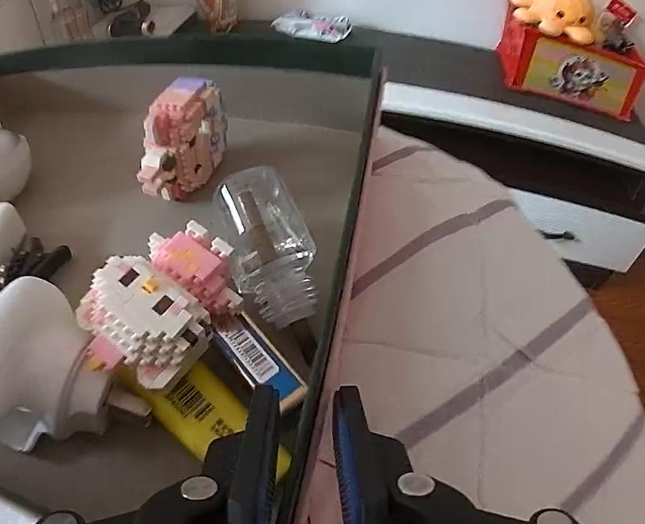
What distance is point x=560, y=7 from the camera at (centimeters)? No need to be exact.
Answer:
75 cm.
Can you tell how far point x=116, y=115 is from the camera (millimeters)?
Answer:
269 mm.
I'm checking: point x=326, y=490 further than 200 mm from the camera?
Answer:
No.
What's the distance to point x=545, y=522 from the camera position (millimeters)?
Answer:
60 mm.
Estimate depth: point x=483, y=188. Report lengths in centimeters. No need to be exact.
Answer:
24 cm.
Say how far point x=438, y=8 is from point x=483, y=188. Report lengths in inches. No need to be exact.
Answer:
39 in.
